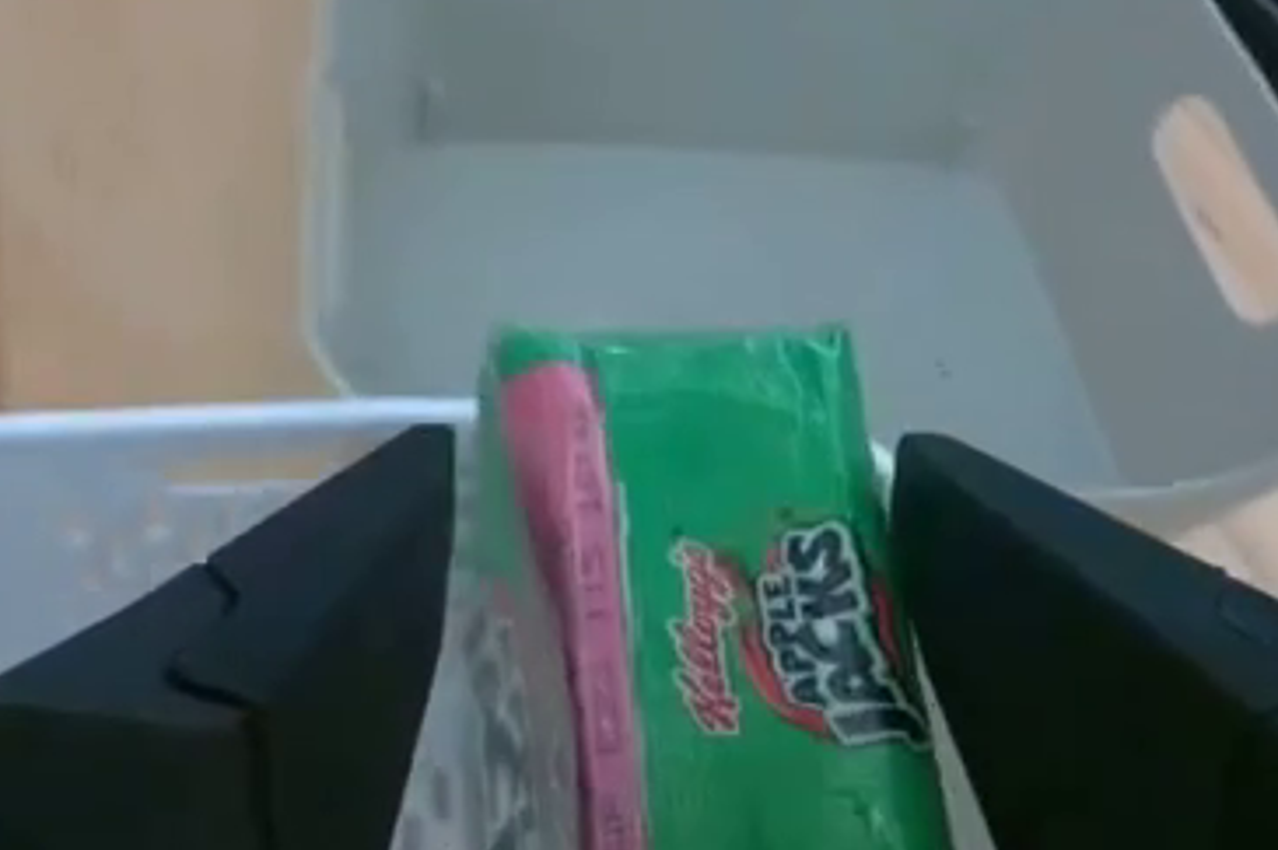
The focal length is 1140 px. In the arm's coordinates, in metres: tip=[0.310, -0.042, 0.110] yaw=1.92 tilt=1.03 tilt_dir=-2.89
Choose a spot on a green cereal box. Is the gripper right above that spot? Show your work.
Green cereal box: at (702, 638)
Going straight down, the gripper lands at: (700, 468)
Error right in the picture: about -0.002 m
Error up in the picture: about -0.018 m
Picture right, in the arm's axes = (cos(yaw), sin(yaw)) = (cos(1.92), sin(1.92)) = (-0.342, 0.940)
Picture up, in the arm's axes = (-sin(yaw), cos(yaw)) = (-0.940, -0.342)
Move = error right * picture right + error up * picture up = -0.002 * (-0.342, 0.940) + (-0.018) * (-0.940, -0.342) = (0.018, 0.004) m
New position = tip + move = (0.310, -0.042) + (0.018, 0.004) = (0.328, -0.038) m
Length of the move = sqrt(0.018^2 + 0.004^2) = 0.018 m
Lined up (within 0.02 m)? 0.018 < 0.02, so yes
